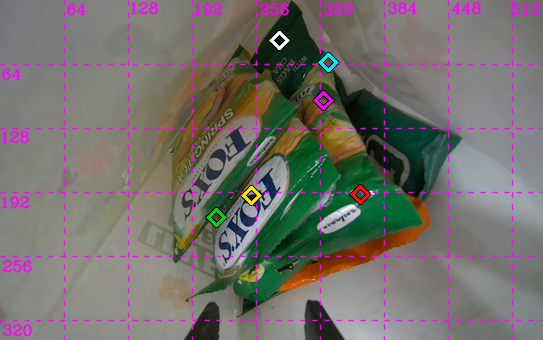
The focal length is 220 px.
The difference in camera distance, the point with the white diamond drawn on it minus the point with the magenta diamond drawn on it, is 0.064 m.
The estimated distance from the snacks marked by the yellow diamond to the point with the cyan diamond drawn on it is 0.155 m.
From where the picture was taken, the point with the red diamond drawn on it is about 0.121 m away.
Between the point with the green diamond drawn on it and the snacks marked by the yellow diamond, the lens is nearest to the snacks marked by the yellow diamond.
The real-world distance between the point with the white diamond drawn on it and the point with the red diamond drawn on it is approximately 0.184 m.
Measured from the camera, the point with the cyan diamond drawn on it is 0.226 m away.
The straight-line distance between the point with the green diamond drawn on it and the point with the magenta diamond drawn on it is 0.117 m.
